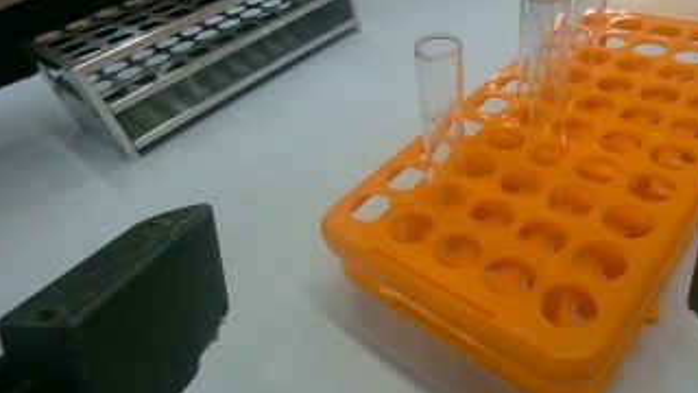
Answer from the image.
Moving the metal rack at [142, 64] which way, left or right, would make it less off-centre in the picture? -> right
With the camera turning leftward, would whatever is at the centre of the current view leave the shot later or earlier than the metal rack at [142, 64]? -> earlier
